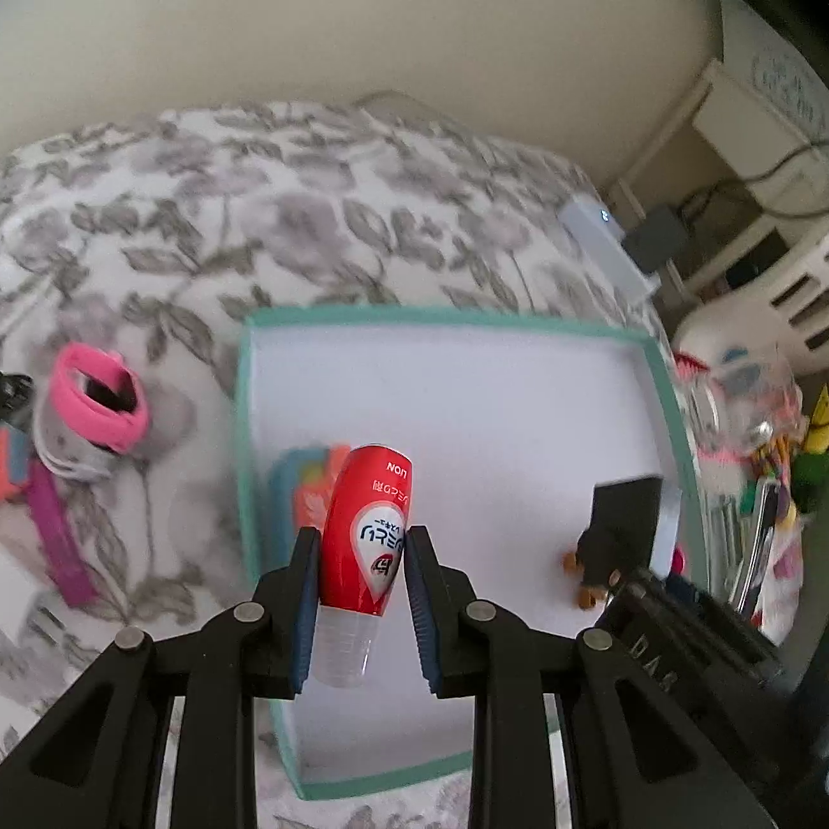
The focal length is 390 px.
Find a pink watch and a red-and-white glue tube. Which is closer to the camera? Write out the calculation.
Pink watch: pixel (117, 424), depth: about 14.7 cm
Red-and-white glue tube: pixel (368, 507), depth: about 10.9 cm
Comparison: 10.9 < 14.7
Closer: red-and-white glue tube
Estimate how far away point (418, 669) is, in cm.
17.1
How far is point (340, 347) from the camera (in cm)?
21.1
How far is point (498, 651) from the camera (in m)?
0.064
